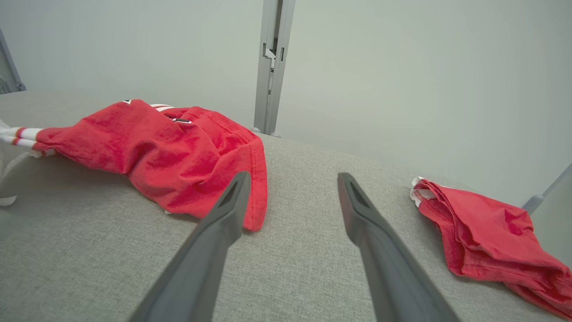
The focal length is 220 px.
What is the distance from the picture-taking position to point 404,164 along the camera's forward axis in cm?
73.8

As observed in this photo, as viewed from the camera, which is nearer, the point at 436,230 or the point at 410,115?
the point at 436,230

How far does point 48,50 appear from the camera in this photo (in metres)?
0.742

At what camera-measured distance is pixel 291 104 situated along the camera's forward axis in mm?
702

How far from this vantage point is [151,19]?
0.640 metres

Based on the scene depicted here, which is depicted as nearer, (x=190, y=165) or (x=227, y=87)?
(x=190, y=165)

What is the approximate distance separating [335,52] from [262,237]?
0.561 m

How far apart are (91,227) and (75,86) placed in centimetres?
90.9

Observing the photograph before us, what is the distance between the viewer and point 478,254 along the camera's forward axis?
216 millimetres

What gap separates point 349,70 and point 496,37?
0.367m

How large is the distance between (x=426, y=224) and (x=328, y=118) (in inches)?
18.58

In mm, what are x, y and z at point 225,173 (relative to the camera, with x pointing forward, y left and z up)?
(236, 63, -15)

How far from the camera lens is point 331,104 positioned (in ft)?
2.232

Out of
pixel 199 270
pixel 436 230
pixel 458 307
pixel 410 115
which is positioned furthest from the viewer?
pixel 410 115

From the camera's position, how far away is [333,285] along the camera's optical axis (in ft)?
0.650

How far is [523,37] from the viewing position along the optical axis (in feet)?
1.681

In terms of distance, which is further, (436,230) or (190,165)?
(436,230)

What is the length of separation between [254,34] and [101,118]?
510 mm

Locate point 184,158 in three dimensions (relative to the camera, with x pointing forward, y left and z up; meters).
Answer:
(0.237, 0.109, 0.001)

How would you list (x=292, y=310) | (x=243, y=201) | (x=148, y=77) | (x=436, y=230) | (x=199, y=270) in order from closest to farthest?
(x=199, y=270)
(x=243, y=201)
(x=292, y=310)
(x=436, y=230)
(x=148, y=77)

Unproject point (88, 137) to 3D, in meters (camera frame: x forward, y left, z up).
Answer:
(0.218, 0.201, 0.023)

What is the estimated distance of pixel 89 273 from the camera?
0.172 metres

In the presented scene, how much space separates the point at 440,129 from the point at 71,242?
83.4 centimetres
